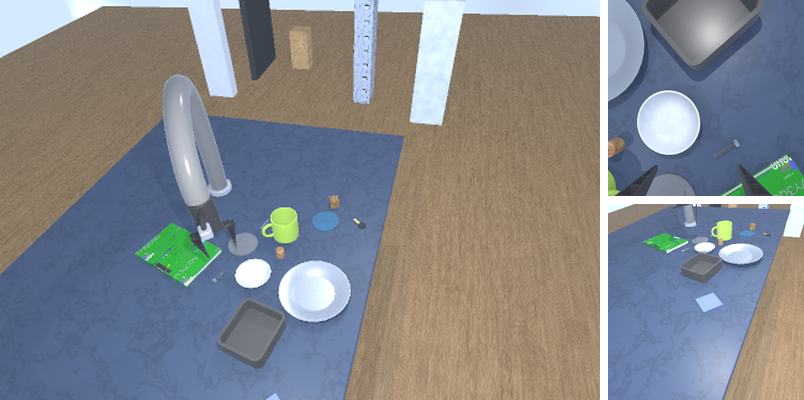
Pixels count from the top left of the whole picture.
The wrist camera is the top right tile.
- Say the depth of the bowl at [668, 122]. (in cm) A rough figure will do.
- 28 cm
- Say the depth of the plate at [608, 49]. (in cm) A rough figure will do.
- 29 cm
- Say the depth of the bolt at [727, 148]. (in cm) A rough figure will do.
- 27 cm
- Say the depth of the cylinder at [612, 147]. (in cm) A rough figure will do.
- 27 cm
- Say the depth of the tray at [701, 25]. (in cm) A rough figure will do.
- 28 cm
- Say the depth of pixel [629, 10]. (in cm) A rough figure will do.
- 27 cm
